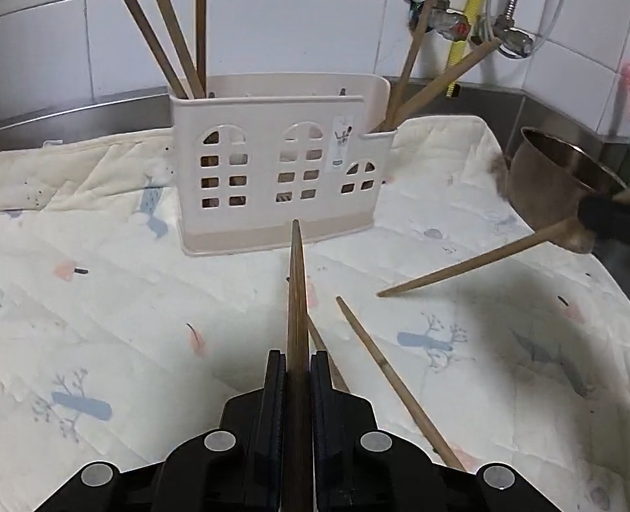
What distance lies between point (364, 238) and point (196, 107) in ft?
0.68

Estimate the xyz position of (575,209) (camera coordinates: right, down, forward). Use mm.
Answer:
(303, -55, 389)

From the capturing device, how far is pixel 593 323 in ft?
1.09

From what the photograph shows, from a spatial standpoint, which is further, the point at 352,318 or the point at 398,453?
the point at 352,318

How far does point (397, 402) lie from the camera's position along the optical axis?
0.834 ft

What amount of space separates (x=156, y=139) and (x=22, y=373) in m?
0.25

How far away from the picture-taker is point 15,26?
243mm

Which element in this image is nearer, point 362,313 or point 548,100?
point 362,313

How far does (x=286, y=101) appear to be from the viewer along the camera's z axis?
27.3 centimetres

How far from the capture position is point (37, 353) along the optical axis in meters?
0.24

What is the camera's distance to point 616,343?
12.38 inches

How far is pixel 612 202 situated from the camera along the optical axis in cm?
15.2

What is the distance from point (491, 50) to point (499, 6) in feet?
0.93

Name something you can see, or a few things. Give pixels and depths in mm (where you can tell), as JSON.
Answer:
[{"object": "quilted mat", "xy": [50, 298], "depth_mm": 275}, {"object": "cream utensil holder", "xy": [282, 168], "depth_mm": 312}, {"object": "dark chopstick", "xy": [297, 336]}]

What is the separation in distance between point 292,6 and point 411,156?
9.69 inches

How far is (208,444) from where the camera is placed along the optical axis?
7.2 centimetres

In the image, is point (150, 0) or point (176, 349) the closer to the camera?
point (176, 349)

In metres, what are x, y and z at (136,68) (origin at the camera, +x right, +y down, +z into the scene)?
(-0.175, -0.187, 0.337)
